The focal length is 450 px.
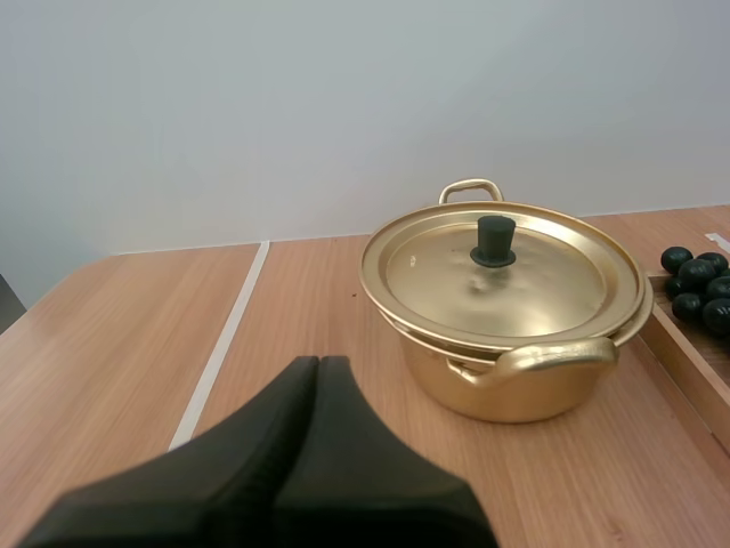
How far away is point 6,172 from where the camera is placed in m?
0.463

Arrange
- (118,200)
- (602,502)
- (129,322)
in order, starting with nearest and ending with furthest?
1. (602,502)
2. (129,322)
3. (118,200)

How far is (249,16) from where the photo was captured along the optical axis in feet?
1.256

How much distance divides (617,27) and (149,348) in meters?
0.487

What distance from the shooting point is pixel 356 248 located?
1.564 feet

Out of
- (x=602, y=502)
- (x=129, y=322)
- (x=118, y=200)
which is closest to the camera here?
(x=602, y=502)

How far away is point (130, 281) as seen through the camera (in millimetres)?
464

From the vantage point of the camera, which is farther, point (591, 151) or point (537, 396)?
point (591, 151)

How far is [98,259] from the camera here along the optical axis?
0.519 metres

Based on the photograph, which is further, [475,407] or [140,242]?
[140,242]

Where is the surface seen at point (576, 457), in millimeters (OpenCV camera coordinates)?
(112, 102, 243)

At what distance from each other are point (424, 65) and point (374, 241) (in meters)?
0.195

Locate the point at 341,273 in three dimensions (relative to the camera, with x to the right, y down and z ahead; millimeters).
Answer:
(-31, 0, 435)

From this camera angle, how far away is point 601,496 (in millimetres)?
223

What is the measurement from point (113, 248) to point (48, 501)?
330 mm

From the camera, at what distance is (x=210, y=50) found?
1.306ft

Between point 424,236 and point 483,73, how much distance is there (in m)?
0.190

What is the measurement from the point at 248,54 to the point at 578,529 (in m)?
0.429

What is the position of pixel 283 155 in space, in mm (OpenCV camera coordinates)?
(-91, -119, 452)

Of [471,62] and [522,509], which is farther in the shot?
[471,62]

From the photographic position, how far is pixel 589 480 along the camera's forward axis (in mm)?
231

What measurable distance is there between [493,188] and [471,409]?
180 mm

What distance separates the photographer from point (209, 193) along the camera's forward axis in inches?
18.74
